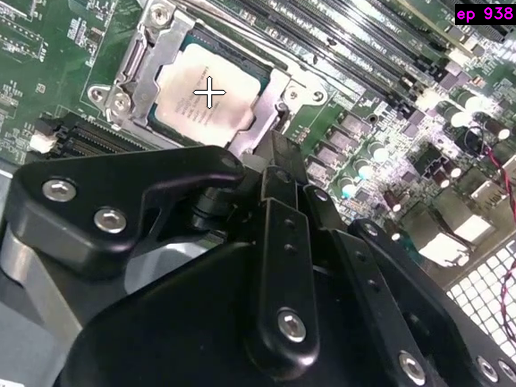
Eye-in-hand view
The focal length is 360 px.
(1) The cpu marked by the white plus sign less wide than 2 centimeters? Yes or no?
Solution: No.
